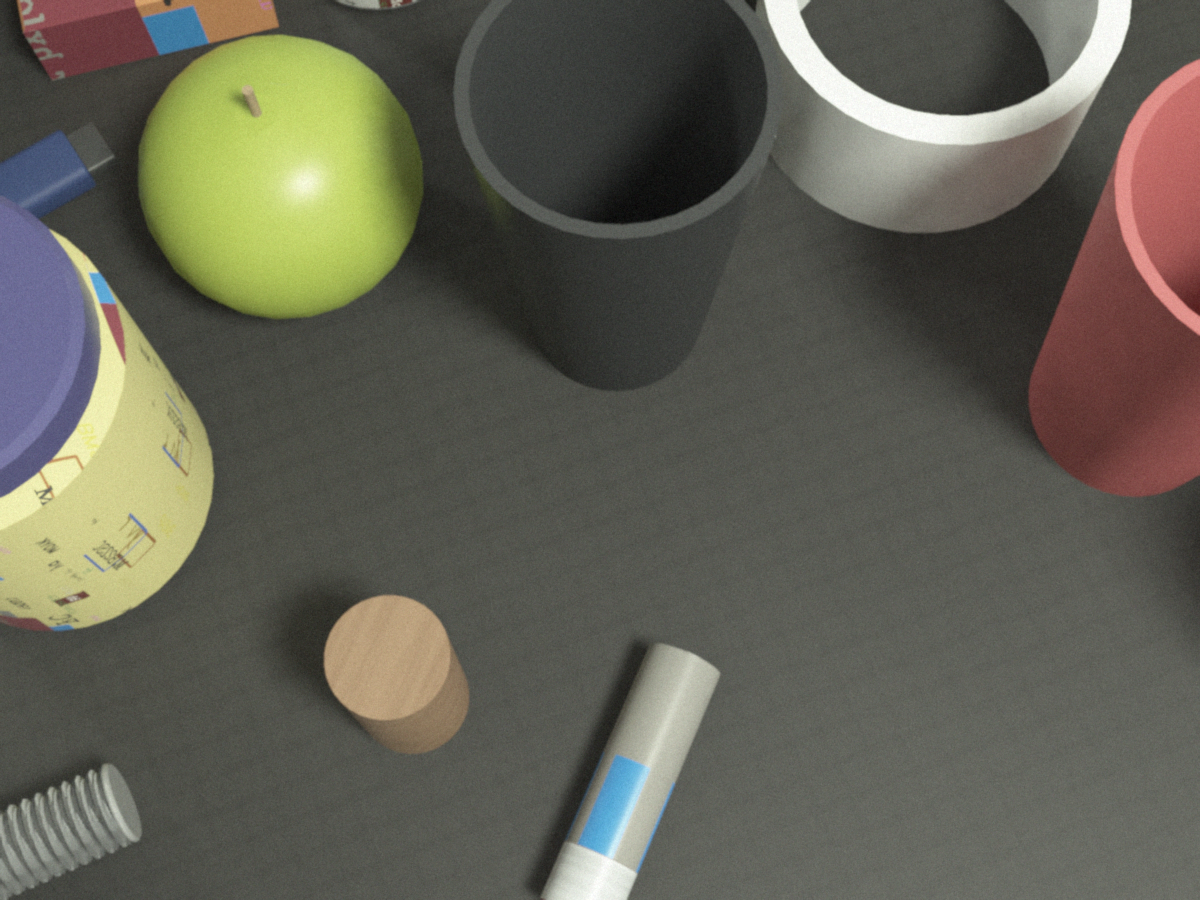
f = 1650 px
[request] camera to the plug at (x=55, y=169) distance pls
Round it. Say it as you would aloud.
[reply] forty-four centimetres
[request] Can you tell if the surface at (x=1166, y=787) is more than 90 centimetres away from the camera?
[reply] no
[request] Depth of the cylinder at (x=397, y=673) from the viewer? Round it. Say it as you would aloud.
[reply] thirty-five centimetres
